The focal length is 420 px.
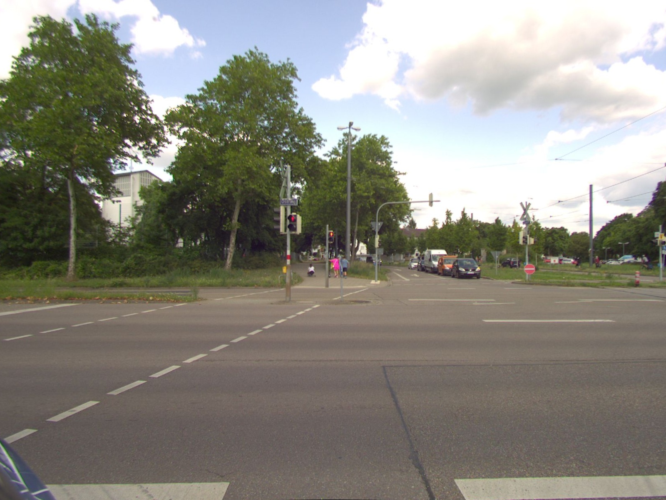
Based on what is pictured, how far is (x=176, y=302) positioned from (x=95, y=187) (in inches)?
857

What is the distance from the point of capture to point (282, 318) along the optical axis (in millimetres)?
9975

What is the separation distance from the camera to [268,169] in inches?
928

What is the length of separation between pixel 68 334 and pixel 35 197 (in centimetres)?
2678

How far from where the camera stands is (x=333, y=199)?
37.5 m

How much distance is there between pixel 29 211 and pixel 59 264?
3.68 meters

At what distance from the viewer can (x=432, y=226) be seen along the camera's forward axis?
59.7 meters

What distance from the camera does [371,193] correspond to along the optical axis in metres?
37.3

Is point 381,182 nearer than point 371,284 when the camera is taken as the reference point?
No

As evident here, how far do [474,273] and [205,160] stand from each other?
20754 mm

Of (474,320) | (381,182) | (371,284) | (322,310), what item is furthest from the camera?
(381,182)

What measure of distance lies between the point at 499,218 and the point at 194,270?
46470 mm

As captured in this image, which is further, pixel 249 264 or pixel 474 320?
pixel 249 264

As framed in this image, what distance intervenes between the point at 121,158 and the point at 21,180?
7.87 m

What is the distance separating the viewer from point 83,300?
1304 cm

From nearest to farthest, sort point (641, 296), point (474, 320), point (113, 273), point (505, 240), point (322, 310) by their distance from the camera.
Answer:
point (474, 320) < point (322, 310) < point (641, 296) < point (113, 273) < point (505, 240)

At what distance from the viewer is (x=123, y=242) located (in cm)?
3277

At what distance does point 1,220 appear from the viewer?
82.8 ft

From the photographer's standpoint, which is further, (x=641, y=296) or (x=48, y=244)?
(x=48, y=244)

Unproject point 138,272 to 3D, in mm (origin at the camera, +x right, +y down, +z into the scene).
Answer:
(-12877, 1427, 27623)

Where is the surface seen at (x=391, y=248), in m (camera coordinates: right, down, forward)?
(11.12, -0.16, 79.15)

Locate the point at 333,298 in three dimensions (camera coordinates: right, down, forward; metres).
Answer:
(0.02, 1.71, 15.09)

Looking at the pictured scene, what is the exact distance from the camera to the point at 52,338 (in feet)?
24.9
